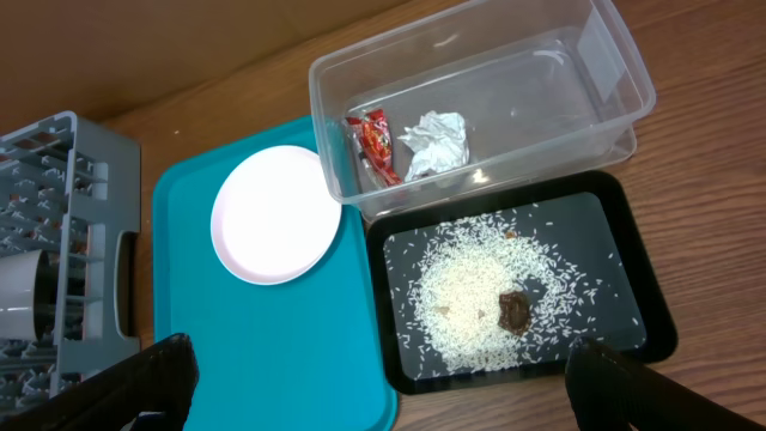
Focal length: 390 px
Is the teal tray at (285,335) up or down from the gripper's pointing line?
Shift down.
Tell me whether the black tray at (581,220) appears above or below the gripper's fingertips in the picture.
The black tray at (581,220) appears above the gripper's fingertips in the picture.
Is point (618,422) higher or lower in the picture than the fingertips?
Point (618,422) is lower in the picture.
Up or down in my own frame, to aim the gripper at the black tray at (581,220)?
Shift down.
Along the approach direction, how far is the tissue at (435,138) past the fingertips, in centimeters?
Close to 36.0 cm.
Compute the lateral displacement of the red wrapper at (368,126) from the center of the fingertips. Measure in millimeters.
18 mm to the left.
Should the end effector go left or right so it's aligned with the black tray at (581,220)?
Looks like right.
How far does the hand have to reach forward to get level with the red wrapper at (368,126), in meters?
0.428 m more.
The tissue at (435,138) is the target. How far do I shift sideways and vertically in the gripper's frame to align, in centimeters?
It's 6.0 cm to the right and 3.3 cm down.
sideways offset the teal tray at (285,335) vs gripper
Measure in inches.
About 4.6 in to the left, I think.
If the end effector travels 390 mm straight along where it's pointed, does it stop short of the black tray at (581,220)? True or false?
false
